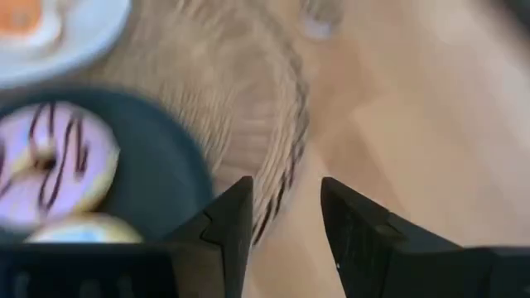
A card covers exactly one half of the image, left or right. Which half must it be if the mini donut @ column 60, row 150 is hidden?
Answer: left
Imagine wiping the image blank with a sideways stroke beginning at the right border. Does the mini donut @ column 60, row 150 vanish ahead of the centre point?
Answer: no
